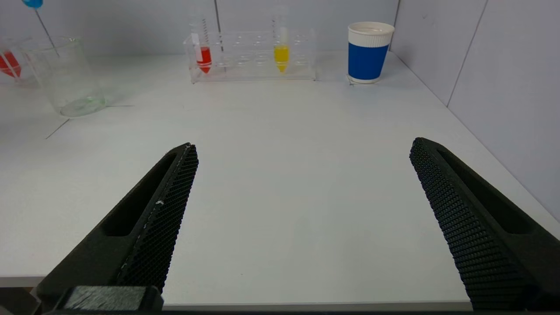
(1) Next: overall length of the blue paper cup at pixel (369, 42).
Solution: 4.3 in.
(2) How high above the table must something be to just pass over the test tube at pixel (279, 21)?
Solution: 3.4 in.
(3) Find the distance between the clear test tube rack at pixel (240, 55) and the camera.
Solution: 21.3 in.
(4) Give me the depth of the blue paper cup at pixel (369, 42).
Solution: 18.4 in.
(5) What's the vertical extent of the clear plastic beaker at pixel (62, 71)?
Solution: 4.1 in.
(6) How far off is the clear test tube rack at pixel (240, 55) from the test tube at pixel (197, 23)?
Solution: 3.6 in.
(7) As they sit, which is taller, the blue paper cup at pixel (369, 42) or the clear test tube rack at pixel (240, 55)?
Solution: The blue paper cup.
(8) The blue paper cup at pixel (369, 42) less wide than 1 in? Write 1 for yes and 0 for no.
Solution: 0
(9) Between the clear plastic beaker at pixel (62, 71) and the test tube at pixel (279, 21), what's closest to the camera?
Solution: The clear plastic beaker.
